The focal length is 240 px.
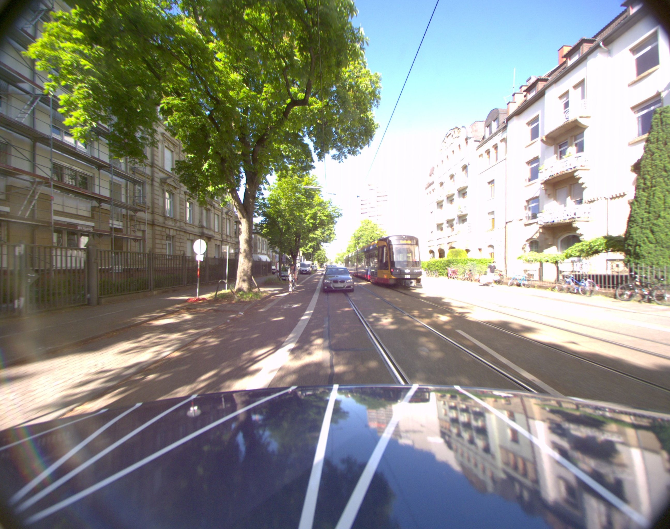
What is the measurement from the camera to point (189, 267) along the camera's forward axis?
13791 millimetres

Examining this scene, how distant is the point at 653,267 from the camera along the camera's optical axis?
9.06 m

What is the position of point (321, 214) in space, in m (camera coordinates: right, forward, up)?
(-1.67, 25.86, 5.77)

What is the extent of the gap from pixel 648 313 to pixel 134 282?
1921 centimetres

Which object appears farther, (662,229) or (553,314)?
(662,229)

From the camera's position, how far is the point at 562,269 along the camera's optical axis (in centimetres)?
1773

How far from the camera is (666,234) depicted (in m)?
8.73

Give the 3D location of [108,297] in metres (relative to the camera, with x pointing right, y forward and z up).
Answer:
(-10.14, 10.46, -1.35)

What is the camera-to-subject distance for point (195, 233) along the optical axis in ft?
79.9

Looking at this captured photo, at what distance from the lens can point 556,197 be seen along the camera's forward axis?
1827 centimetres

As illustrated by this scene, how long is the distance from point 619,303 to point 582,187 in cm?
1128

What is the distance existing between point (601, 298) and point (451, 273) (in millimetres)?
12624

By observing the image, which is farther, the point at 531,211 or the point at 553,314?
the point at 531,211

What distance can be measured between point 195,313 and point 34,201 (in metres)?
10.6

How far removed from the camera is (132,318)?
6.97m

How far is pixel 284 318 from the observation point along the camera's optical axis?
757cm

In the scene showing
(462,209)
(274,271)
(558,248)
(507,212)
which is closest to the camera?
(558,248)

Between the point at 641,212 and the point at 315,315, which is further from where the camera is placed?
the point at 641,212

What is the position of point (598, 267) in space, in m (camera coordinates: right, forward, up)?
(17.19, 15.41, -0.06)

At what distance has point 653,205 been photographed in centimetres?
898

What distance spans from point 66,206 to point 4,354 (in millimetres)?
13104

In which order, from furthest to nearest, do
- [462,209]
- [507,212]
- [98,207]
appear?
[462,209]
[507,212]
[98,207]

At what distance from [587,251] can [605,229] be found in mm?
6150
